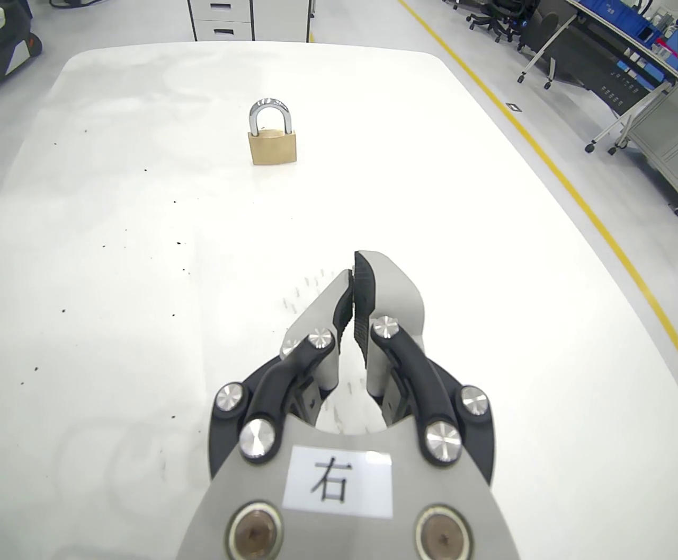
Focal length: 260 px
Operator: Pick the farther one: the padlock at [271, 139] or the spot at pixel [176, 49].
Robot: The spot at pixel [176, 49].
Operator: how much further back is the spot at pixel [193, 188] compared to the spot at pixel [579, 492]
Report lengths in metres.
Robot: Around 0.078 meters.
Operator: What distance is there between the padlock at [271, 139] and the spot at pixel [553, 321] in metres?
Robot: Around 0.307 meters.
